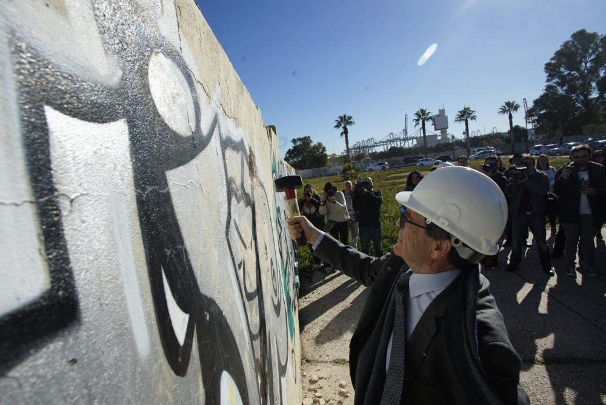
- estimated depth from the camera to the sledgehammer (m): 1.434
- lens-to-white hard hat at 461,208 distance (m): 0.983
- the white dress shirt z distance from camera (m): 0.982
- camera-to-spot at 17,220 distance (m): 0.535
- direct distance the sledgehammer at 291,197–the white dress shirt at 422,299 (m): 0.626
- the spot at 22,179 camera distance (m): 0.542
